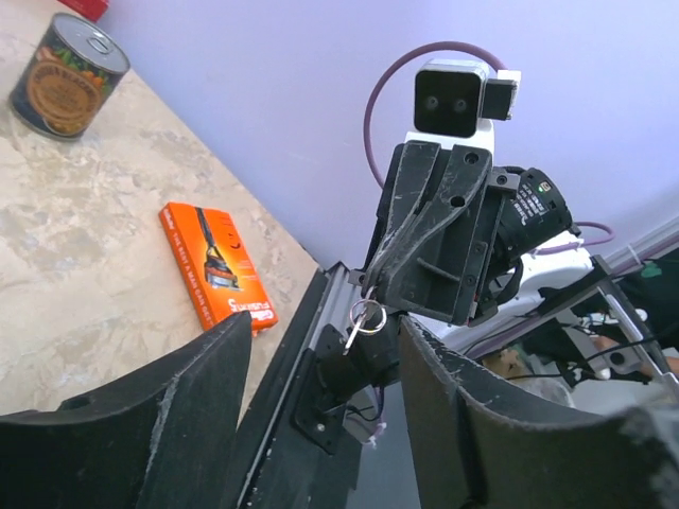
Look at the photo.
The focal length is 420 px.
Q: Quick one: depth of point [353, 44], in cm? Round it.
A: 64
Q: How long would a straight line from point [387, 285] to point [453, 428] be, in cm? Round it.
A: 10
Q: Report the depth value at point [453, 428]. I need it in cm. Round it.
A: 8
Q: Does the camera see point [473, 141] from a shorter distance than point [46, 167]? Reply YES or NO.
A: YES
